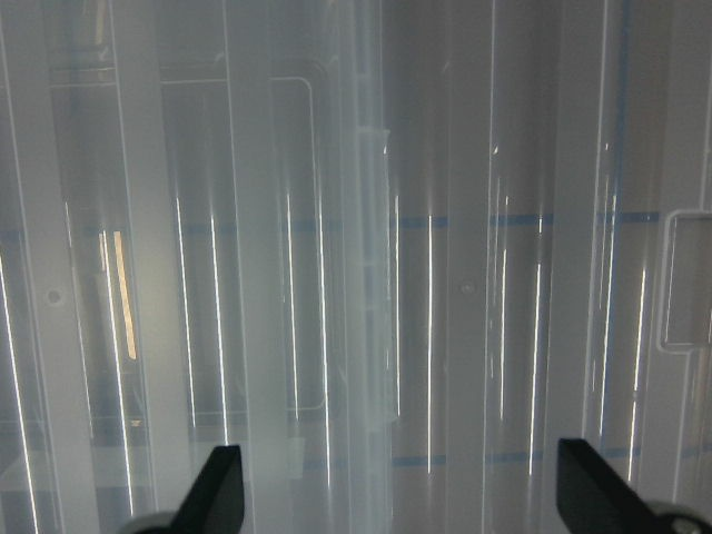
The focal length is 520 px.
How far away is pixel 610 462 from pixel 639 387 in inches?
3.29

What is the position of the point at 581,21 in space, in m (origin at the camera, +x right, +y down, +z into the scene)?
(0.198, -0.219, 0.459)

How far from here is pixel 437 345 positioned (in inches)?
19.83

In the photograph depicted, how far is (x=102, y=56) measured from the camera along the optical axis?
450 millimetres

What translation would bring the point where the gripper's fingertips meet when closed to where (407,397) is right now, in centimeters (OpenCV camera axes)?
(3.7, 7.1, 35.1)

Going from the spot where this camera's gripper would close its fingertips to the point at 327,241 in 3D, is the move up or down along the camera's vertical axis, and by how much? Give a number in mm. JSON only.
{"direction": "up", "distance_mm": 81}

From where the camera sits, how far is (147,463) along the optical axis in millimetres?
512

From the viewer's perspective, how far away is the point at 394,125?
18.46 inches

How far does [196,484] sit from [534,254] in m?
0.43

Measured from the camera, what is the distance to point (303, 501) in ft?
1.72

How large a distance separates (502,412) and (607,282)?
0.16m

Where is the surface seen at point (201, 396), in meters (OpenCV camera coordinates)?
(-0.152, 0.126, 0.503)

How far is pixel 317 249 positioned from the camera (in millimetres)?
483

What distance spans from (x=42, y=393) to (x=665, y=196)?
2.046 ft

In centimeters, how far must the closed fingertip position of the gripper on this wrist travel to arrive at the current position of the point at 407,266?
33.7

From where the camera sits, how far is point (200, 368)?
1.636 ft

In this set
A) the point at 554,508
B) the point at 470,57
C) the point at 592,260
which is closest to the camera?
the point at 470,57

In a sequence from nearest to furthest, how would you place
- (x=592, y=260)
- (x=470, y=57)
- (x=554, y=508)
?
(x=470, y=57) → (x=592, y=260) → (x=554, y=508)

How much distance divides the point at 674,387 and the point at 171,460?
0.51m

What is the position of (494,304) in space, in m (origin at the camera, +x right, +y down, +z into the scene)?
(0.131, 0.036, 0.499)

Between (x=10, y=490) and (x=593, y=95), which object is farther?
(x=10, y=490)

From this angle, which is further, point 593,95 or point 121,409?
point 121,409

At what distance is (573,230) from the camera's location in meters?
0.49

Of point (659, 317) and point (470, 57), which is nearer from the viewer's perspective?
point (470, 57)

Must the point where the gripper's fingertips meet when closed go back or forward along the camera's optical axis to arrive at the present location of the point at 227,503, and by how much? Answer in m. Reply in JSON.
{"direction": "back", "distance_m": 0.030}

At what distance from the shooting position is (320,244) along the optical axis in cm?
48.2

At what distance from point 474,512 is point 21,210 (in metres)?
0.53
